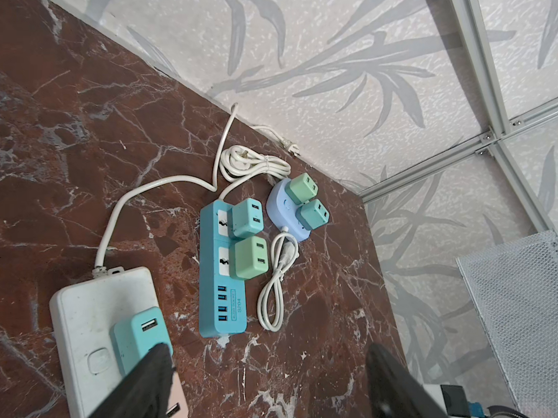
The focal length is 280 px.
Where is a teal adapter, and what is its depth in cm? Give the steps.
Location: (141, 331)
Opposite edges: (114, 351), (166, 328)
Size in the image = sqrt((166 - 114)**2 + (351 - 328)**2) = 57 px
Physical size ~ 4.5 cm
Distance from the camera = focal length * physical size / size in the image = 280 * 4.5 / 57 = 22.1 cm
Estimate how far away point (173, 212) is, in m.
0.367
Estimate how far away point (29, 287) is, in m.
0.236
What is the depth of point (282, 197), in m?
0.511
